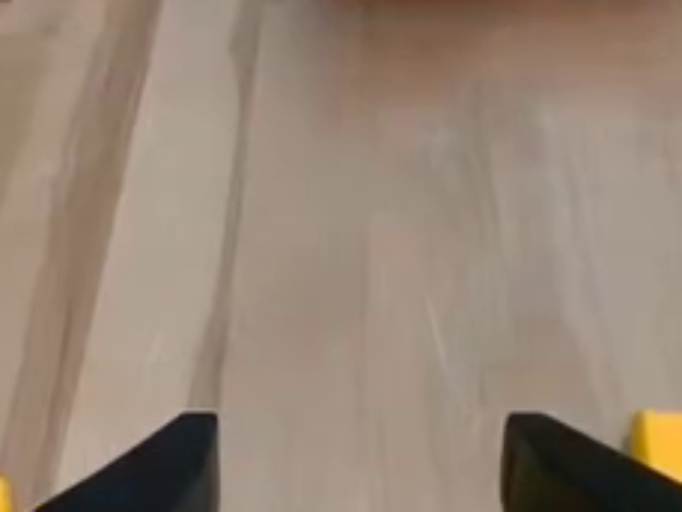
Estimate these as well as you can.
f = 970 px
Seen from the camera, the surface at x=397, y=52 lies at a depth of 42 cm.
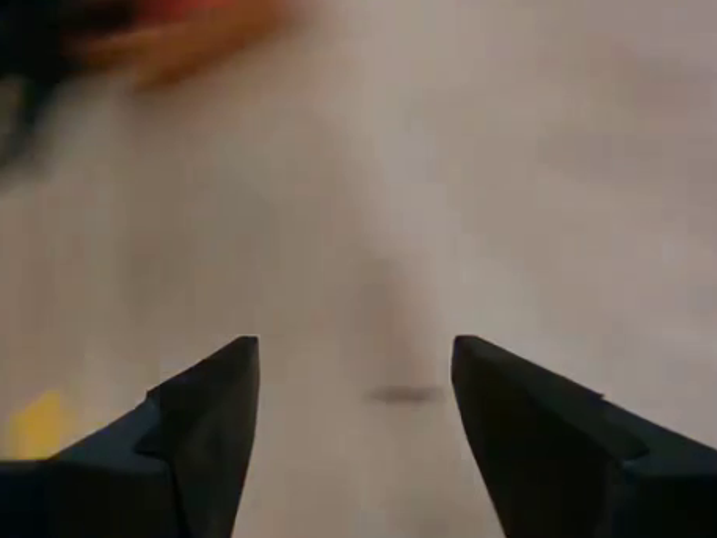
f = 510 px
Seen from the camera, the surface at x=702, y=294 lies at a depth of 24 cm.
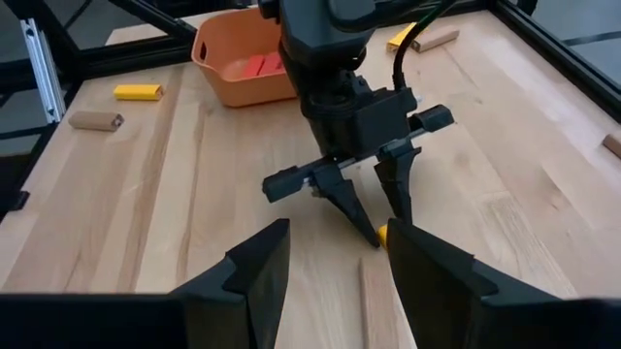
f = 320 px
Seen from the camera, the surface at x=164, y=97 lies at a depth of 48 cm.
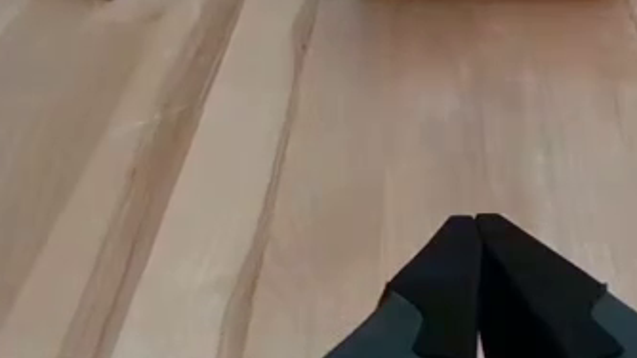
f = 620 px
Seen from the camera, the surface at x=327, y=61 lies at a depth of 34 cm.
